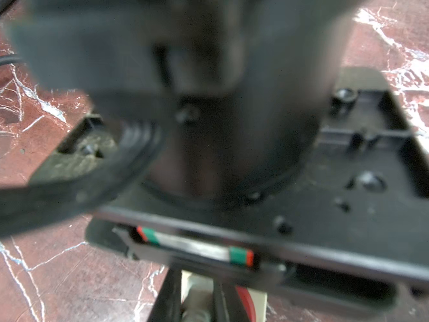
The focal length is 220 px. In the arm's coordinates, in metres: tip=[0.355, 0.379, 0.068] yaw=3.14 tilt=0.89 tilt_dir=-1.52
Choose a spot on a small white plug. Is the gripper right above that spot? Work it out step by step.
Small white plug: at (194, 319)
Going straight down, the gripper lands at: (204, 273)
Gap right in the picture ≈ 0.001 m
Gap up in the picture ≈ -0.009 m
Picture right, in the arm's axes = (cos(yaw), sin(yaw)) = (cos(3.14), sin(3.14)) = (-1.000, 0.002)
Picture up, in the arm's axes = (-sin(yaw), cos(yaw)) = (-0.002, -1.000)
Move = gap right * picture right + gap up * picture up = 0.001 * (-1.000, 0.002) + (-0.009) * (-0.002, -1.000) = (-0.001, 0.009) m
New position = tip + move = (0.355, 0.379) + (-0.001, 0.009) = (0.354, 0.388) m
Length of the move = sqrt((-0.001)^2 + 0.009^2) = 0.009 m
Lined up (within 0.02 m)? 0.009 < 0.02, so yes
